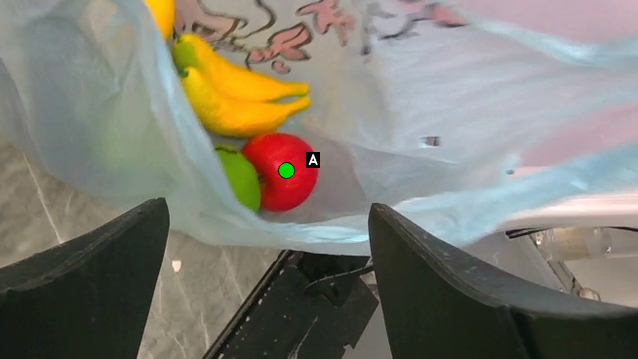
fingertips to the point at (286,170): 232 millimeters
